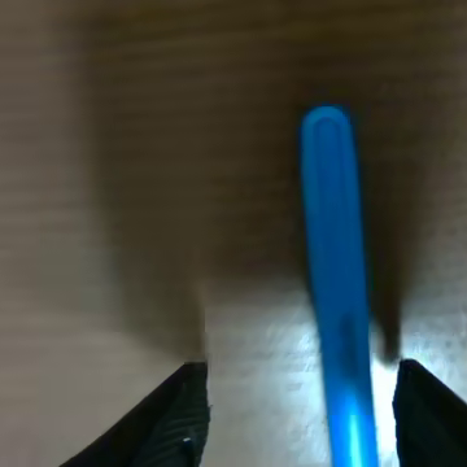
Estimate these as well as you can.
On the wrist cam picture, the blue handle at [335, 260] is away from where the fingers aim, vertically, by 1.3 inches up.
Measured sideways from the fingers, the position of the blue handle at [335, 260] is 0.4 inches to the right.
